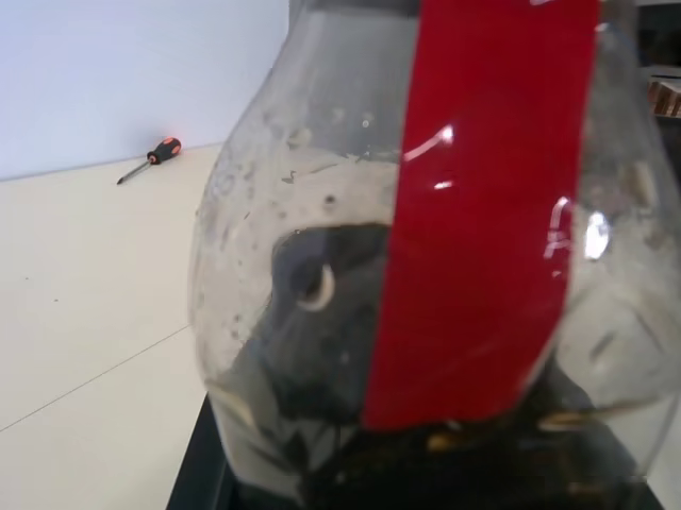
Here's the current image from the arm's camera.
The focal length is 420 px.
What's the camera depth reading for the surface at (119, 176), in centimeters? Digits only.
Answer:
57.2
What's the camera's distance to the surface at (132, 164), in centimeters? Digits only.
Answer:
62.2
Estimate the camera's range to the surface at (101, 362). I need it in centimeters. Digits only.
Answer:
26.6
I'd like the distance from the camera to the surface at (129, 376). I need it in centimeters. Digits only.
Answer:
25.8
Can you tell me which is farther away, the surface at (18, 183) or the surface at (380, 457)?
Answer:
surface at (18, 183)
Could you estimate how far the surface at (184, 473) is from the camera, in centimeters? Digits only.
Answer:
7.4
